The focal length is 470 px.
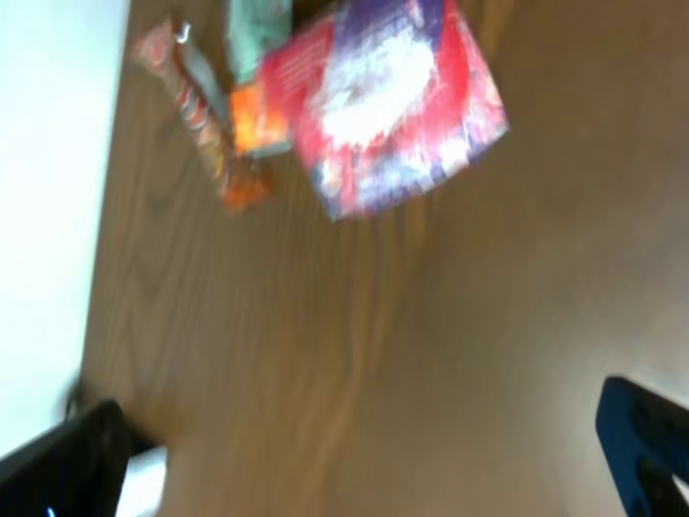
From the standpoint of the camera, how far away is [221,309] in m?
0.470

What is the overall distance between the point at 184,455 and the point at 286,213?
0.329 metres

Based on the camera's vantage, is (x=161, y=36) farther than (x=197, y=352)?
No

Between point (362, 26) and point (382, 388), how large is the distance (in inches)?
11.12

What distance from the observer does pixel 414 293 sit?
0.373m

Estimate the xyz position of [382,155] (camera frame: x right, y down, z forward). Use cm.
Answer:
(2.4, -6.6, 29.8)

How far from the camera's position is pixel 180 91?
395 millimetres

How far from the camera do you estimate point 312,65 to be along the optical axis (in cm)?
29.6

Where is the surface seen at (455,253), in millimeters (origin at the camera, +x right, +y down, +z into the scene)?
(84, -4, 352)

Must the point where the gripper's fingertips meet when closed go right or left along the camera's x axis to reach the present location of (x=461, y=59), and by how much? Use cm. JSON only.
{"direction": "right", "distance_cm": 7.1}

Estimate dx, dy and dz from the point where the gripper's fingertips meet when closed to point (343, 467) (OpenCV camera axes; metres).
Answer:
(-0.001, 0.163, 0.345)

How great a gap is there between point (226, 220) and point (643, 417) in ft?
1.329

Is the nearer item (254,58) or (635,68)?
(635,68)

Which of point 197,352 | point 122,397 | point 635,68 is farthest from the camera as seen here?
point 122,397

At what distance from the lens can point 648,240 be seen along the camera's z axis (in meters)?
0.295

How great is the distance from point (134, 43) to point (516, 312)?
0.428m

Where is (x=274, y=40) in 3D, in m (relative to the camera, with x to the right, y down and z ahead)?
(-0.053, -0.166, 0.355)

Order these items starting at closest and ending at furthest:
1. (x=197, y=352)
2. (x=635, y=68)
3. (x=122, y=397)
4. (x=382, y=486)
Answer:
(x=635, y=68)
(x=382, y=486)
(x=197, y=352)
(x=122, y=397)

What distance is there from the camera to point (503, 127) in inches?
12.58

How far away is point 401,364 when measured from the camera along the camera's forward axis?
391 mm

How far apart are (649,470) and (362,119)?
25.2 centimetres

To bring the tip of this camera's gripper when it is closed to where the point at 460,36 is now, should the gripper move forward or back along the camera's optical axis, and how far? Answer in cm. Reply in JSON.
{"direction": "forward", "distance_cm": 19.1}

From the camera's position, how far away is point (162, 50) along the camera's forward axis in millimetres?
387

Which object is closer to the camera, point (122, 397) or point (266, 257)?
point (266, 257)

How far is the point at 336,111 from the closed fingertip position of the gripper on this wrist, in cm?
23.9

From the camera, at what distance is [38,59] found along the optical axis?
15.71 inches

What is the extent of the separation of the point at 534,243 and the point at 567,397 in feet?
0.378
